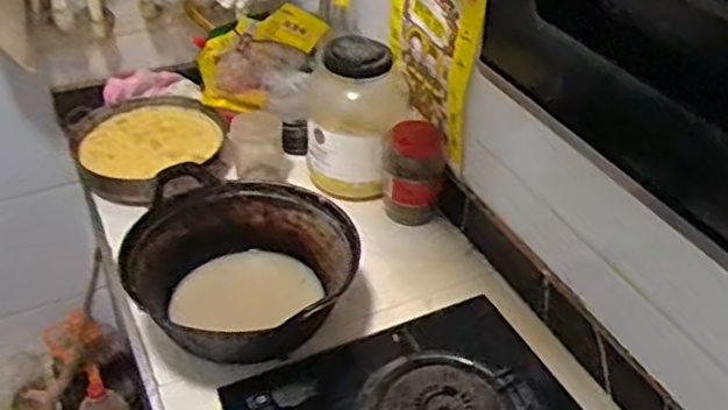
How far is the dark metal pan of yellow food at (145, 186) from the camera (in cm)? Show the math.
Opposite edges: (70, 148), (222, 148)
Actual size ≈ 27.4 cm
Size in the image = 222 - 70 = 152 px
Focal length ≈ 750 px
Depth = focal length × actual size / size in the image = 750 × 27.4 / 152 = 135.2 cm
